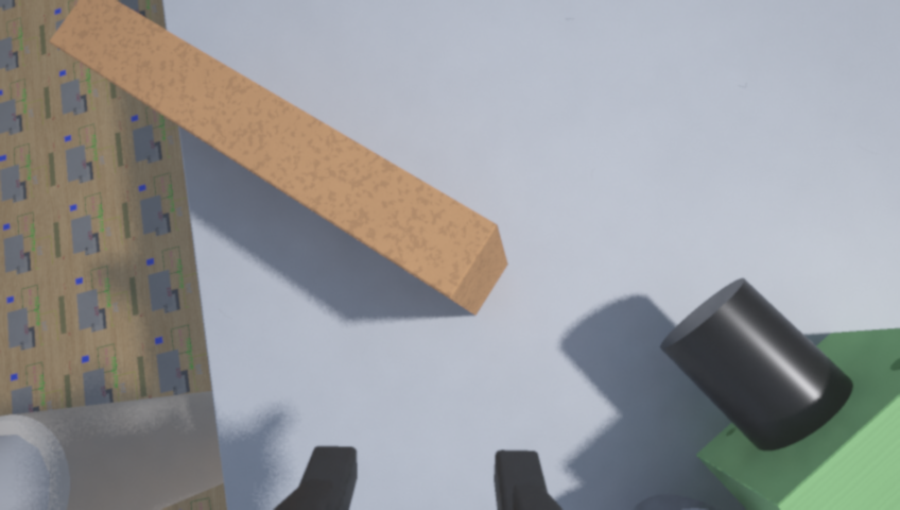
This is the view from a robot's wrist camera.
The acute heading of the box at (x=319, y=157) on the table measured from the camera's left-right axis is 33 degrees.
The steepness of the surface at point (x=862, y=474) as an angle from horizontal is 0 degrees.
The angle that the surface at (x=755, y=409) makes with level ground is 45 degrees.
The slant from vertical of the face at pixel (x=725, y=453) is 0 degrees.
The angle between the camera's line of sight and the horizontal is 77 degrees.
